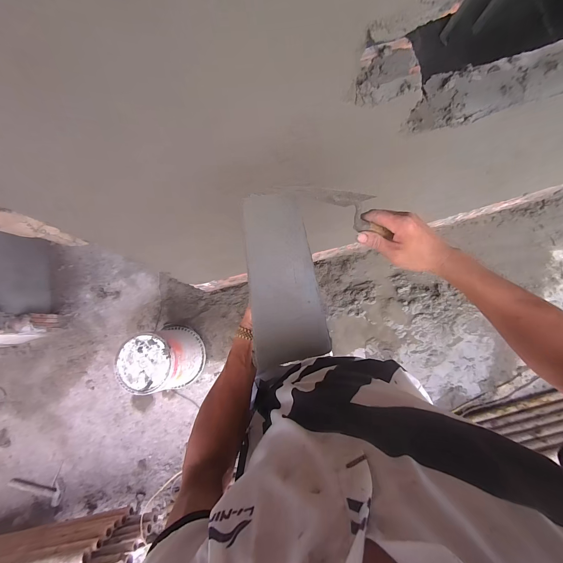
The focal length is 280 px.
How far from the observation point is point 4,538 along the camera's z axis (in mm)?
1205

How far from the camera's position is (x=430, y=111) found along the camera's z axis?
22.94 inches

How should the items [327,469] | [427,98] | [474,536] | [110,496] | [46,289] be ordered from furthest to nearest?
[46,289], [110,496], [427,98], [327,469], [474,536]

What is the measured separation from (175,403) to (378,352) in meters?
1.089

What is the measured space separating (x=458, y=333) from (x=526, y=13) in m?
1.757

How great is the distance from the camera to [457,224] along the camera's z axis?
1468mm

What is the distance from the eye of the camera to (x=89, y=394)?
1.481 metres

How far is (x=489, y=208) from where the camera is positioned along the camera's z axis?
1.387 metres

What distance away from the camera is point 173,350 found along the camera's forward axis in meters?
1.174

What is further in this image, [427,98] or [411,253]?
[427,98]

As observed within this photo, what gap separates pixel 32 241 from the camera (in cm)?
151.5

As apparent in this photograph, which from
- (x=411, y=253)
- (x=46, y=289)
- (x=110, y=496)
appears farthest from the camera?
(x=46, y=289)

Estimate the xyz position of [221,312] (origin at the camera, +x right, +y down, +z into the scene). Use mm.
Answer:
(-320, 169, 1487)

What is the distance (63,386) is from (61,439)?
0.893 feet

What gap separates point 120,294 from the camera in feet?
5.189

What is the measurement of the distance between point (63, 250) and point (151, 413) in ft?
3.563

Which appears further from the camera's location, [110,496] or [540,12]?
[540,12]

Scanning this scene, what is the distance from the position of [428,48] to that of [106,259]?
7.683 ft

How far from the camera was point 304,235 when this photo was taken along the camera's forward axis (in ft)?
1.553

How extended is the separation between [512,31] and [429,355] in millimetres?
1865

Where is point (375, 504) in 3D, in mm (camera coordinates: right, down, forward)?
(66, 157, 195)

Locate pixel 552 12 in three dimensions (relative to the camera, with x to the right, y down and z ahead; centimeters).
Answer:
(152.3, -151.1, 155.8)

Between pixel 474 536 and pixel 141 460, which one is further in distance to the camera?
pixel 141 460
